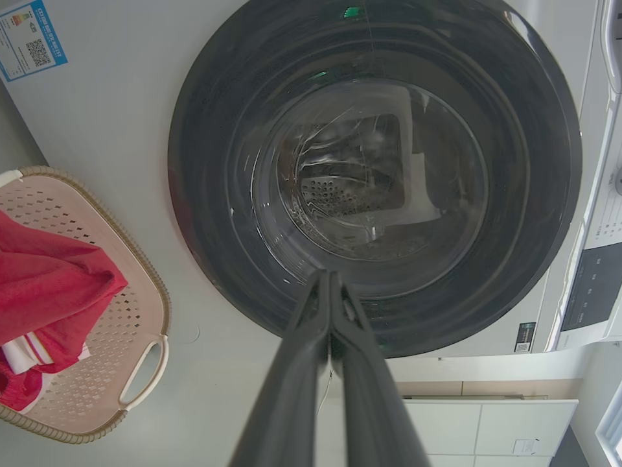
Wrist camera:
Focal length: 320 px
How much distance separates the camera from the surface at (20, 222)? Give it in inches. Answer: The depth is 13.8 in.
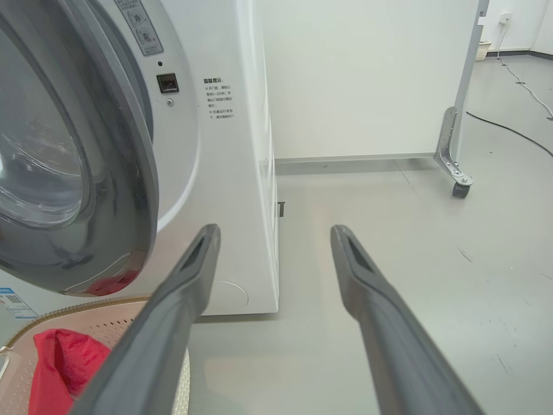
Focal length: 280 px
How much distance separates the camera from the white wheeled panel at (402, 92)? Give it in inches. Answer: The depth is 34.3 in.
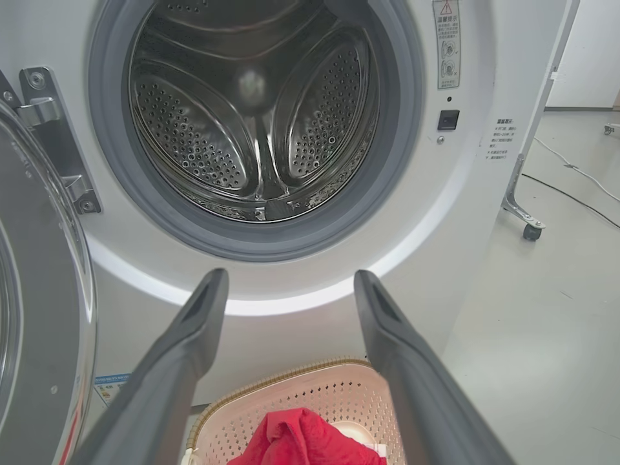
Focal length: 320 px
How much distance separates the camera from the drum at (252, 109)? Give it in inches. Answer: The depth is 25.4 in.
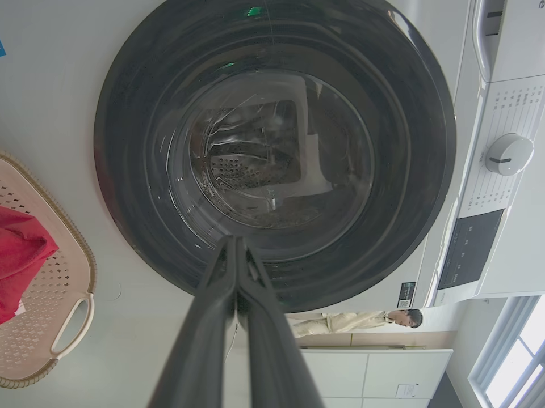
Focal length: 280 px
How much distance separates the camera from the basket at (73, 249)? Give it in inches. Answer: The depth is 15.6 in.
